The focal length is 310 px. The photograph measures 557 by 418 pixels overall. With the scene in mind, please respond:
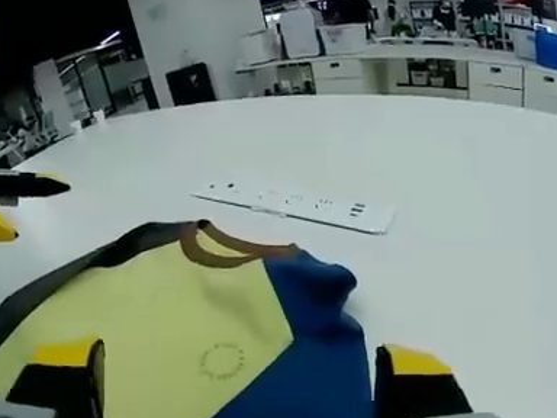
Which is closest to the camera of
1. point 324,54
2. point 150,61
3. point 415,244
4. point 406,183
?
point 415,244

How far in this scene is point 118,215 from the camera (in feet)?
1.467

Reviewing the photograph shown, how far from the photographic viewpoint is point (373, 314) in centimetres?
22.7

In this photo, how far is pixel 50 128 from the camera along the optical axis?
160.08 inches

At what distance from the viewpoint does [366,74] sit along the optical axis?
6.530ft

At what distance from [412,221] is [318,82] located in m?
2.045

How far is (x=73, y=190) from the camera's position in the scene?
1.961 feet

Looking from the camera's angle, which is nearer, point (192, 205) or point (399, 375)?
point (399, 375)

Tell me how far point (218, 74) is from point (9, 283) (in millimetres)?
2594

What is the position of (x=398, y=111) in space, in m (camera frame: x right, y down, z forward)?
(0.290, -0.227, 0.661)

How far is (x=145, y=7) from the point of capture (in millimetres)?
2412

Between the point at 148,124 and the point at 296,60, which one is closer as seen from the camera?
the point at 148,124

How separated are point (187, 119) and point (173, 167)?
45.0 cm

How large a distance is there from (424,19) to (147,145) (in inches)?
222.92

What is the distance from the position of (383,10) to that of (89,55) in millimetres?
5795

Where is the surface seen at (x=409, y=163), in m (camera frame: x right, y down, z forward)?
(0.200, -0.067, 0.429)

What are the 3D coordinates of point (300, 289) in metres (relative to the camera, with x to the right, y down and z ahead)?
(0.019, 0.065, 0.240)

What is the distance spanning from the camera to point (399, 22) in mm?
4070

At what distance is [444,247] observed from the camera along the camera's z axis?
0.891ft

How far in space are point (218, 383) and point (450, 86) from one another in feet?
15.417

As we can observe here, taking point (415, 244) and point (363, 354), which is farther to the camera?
point (415, 244)

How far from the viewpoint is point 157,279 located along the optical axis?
0.289 meters

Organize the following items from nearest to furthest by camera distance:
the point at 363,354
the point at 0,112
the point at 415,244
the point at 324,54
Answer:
the point at 363,354 → the point at 415,244 → the point at 324,54 → the point at 0,112
